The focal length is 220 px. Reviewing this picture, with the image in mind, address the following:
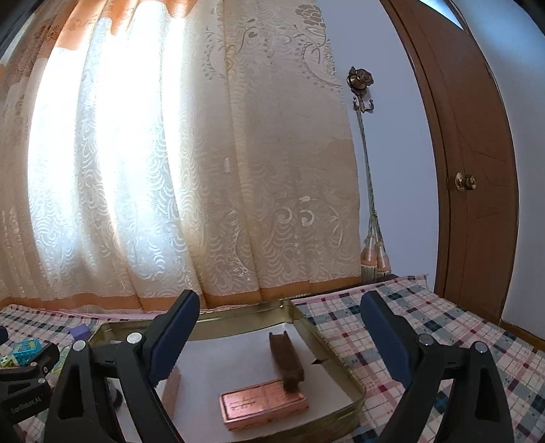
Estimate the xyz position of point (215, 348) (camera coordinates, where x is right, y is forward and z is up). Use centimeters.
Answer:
(-7.7, 24.9, -16.6)

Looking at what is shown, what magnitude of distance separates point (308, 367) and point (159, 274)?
11.51 inches

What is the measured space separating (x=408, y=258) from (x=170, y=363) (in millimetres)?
585

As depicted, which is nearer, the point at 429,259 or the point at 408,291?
the point at 408,291

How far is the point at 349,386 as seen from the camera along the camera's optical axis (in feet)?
0.457

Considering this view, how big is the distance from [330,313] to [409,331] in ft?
0.914

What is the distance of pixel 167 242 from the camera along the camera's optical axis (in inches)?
13.42

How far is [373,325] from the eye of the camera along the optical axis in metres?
0.086

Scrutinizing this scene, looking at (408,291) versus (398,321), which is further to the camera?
(408,291)

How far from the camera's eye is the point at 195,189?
1.152ft

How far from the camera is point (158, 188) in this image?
32.3 cm

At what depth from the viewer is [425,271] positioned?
0.517 m

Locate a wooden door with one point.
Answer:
(470,163)

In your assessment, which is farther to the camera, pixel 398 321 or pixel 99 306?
pixel 99 306

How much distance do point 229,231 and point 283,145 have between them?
16.7cm

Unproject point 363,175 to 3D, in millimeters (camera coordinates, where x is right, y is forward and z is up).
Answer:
(196, 440, 101)

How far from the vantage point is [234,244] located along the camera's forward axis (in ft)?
1.197

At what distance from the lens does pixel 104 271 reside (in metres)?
0.332
